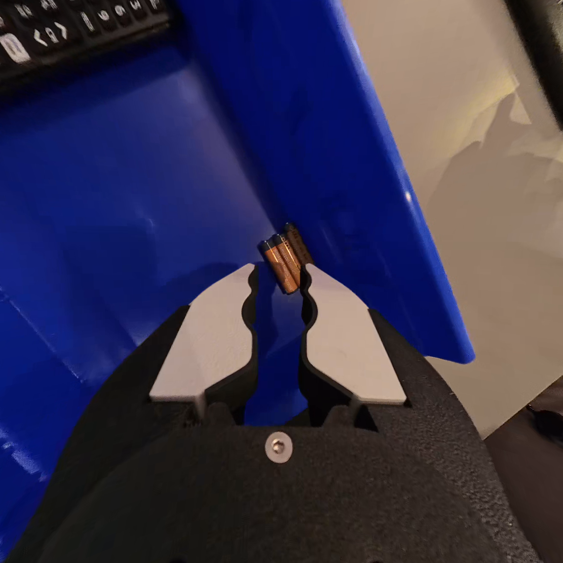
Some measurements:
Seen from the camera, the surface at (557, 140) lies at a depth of 23.1 cm.
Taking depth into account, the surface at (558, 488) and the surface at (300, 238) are 39.6 cm apart.
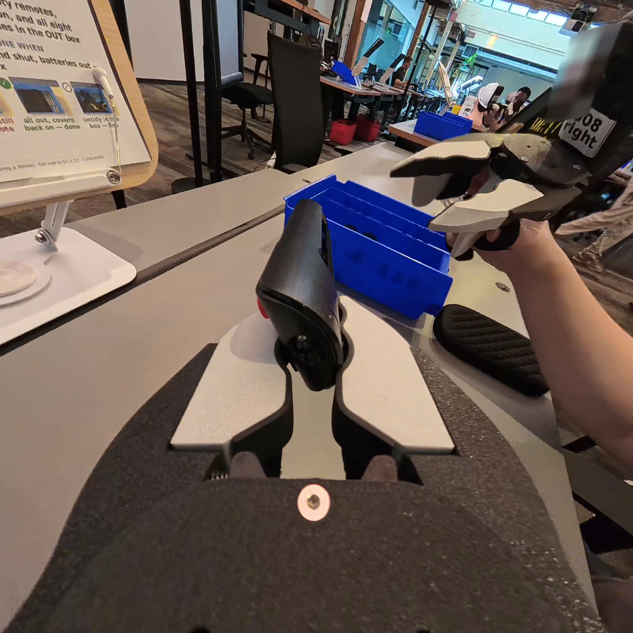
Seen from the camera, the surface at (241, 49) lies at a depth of 81.7 cm.
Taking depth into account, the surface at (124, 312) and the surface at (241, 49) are 95.7 cm apart.
